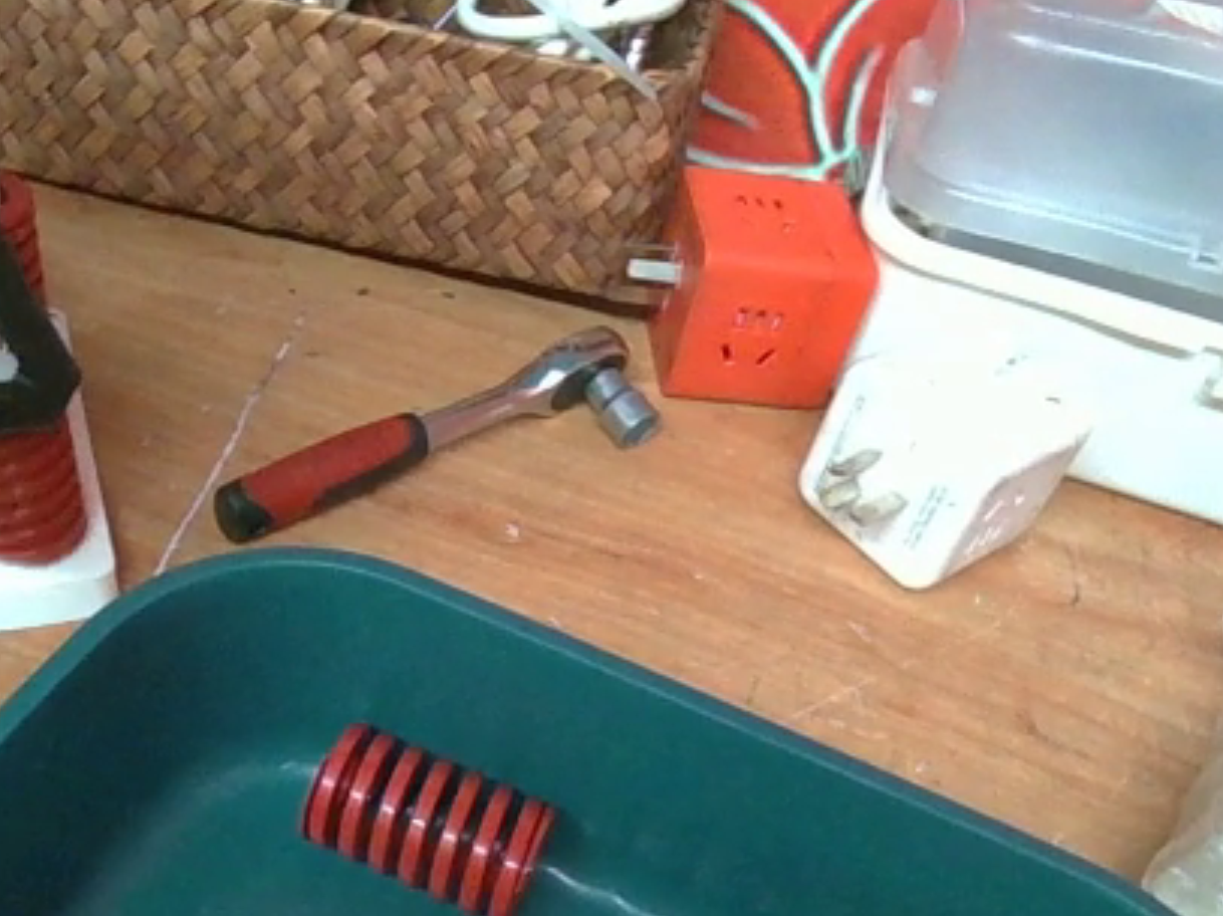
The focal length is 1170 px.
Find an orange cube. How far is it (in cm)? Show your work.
Pixel: (763, 278)
Endpoints: (752, 402), (775, 180)
Apparent size = √((775 - 752)² + (402 - 180)²) = 223 px
True size ≈ 7.5 cm
Distance = focal length · true size / apparent size = 1170 · 7.5 / 223 = 39.3 cm
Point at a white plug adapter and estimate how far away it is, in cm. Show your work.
Pixel: (929, 459)
Endpoints: (864, 556), (996, 365)
Apparent size = √((996 - 864)² + (556 - 365)²) = 232 px
True size ≈ 6.8 cm
Distance = focal length · true size / apparent size = 1170 · 6.8 / 232 = 34.3 cm
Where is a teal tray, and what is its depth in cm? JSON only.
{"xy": [808, 812], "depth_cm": 23.9}
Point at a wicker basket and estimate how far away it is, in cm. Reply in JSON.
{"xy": [329, 85], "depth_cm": 38.8}
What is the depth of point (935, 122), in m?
0.363
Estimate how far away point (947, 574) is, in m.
0.358
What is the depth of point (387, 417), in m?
0.352
